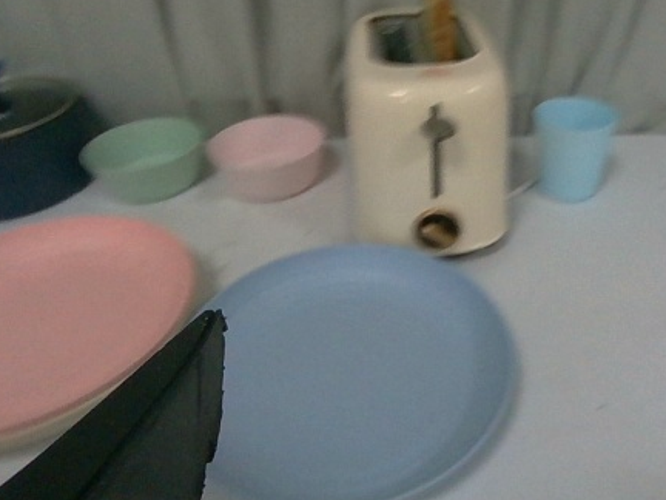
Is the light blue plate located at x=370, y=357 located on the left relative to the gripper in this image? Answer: Yes.
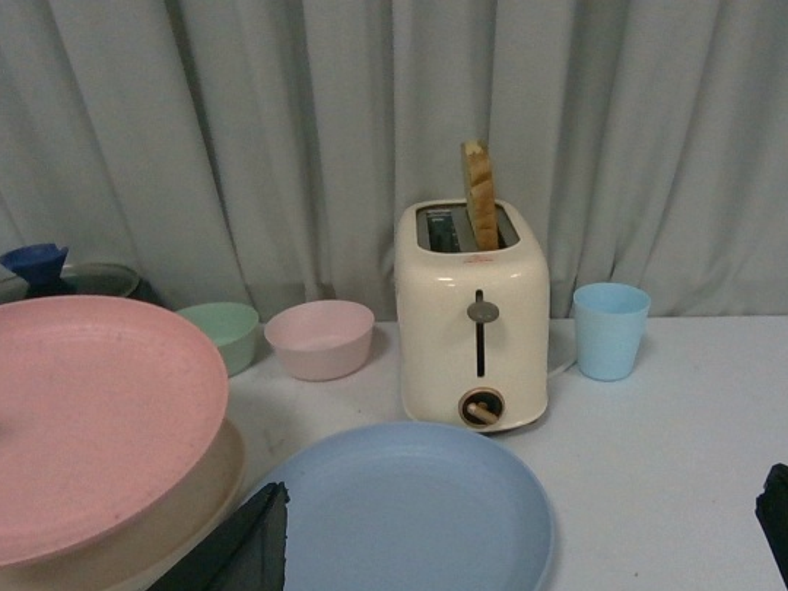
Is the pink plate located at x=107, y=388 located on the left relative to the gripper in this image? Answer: Yes.
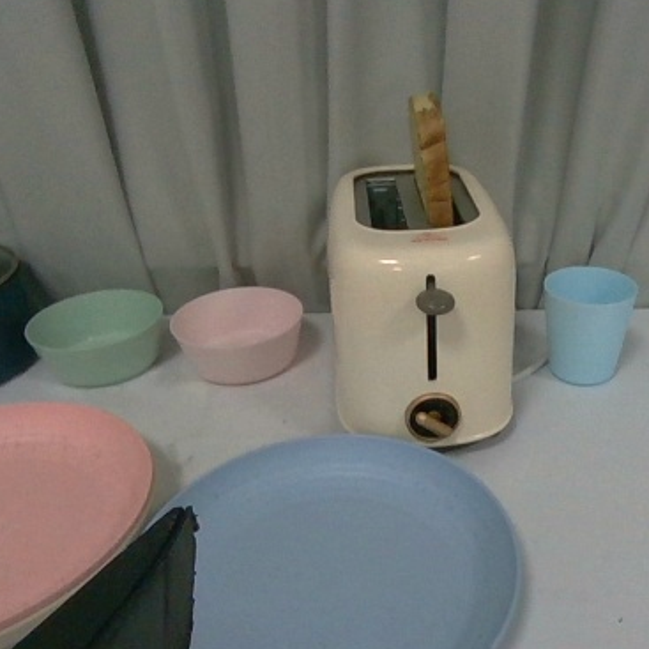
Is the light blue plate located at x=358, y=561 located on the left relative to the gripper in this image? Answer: Yes.
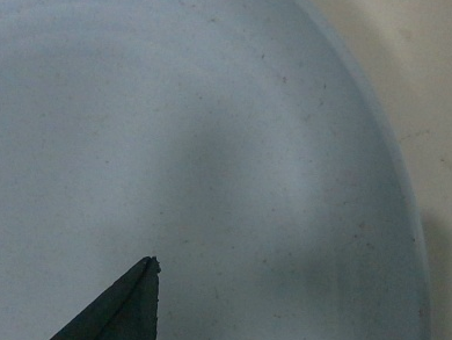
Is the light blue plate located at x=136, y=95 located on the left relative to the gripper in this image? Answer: Yes.
